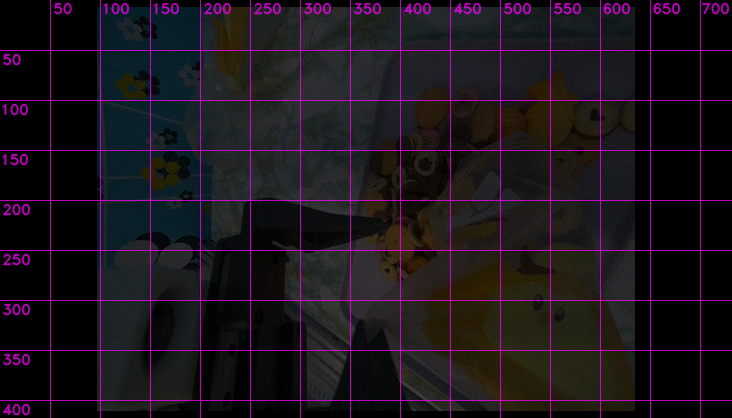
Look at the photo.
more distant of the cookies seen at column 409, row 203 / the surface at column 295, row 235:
the cookies seen at column 409, row 203
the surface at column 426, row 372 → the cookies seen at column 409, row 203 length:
0.215 m
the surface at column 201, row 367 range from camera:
0.110 m
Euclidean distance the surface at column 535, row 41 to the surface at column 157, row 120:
0.721 m
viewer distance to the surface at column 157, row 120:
0.516 m
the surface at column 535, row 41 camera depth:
0.212 m
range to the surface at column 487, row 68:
0.239 m
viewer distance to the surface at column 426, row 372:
0.304 m
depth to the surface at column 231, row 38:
0.344 m
